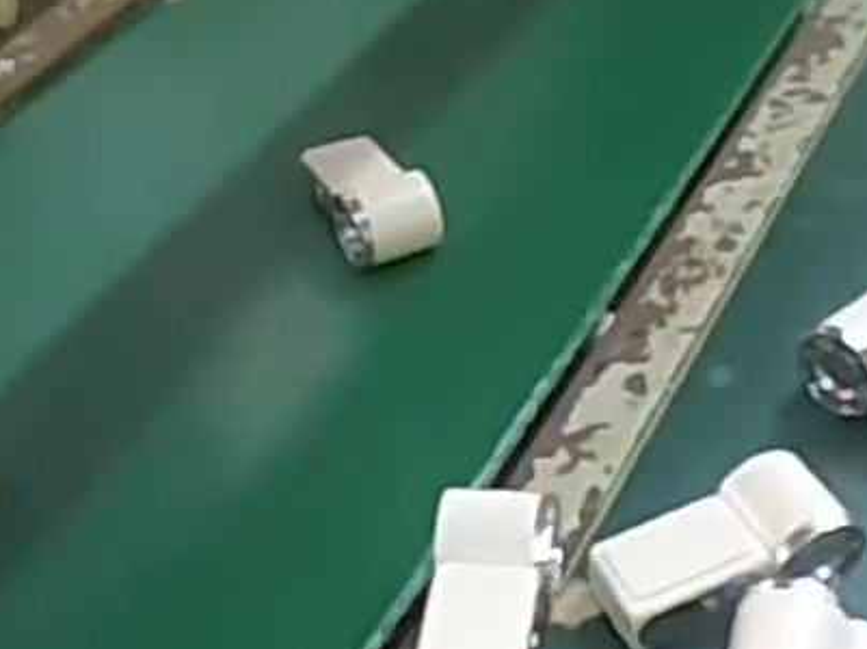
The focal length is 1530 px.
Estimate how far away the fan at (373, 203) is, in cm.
76.9
